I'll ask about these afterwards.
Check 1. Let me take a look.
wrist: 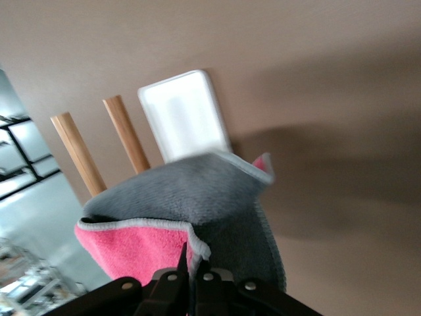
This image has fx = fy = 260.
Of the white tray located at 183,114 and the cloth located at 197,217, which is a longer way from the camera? The white tray.
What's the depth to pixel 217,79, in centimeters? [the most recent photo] 26.3 centimetres.
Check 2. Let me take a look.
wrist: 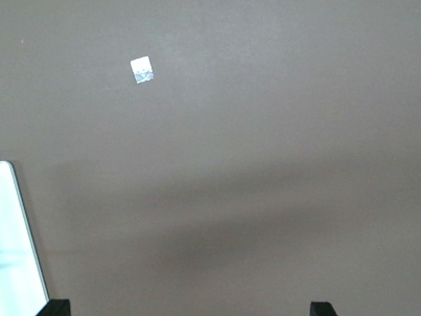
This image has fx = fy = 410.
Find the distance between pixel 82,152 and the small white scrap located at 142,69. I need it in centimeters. 14.0 centimetres.
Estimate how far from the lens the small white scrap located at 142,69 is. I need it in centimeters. 54.0 centimetres.
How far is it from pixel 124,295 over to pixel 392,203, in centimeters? 40.2 centimetres.
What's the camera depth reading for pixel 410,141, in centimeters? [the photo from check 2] 55.1 centimetres.
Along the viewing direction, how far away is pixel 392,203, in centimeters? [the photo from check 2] 56.3 centimetres.
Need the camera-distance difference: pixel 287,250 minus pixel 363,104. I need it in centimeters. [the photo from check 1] 11.9 centimetres.
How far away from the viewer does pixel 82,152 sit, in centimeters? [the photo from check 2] 55.5 centimetres.
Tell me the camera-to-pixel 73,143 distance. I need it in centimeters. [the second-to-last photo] 22.0 centimetres.
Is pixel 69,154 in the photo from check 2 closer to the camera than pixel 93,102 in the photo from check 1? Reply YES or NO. NO.
